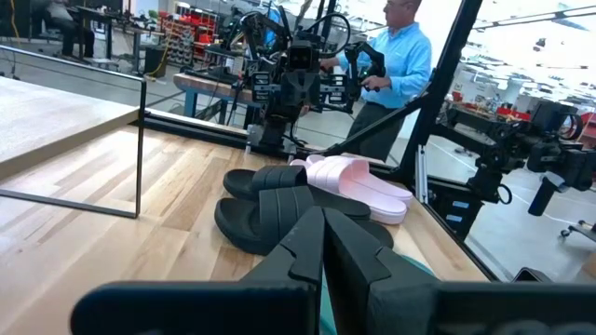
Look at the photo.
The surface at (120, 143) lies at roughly 0.623 m from the camera.
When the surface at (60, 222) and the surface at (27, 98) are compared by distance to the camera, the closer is the surface at (27, 98).
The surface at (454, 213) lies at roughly 0.875 m from the camera.
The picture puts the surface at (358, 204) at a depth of 0.549 m.
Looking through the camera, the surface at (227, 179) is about 0.545 m away.
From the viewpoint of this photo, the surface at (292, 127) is 0.775 m away.
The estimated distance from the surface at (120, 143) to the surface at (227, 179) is 0.265 m.
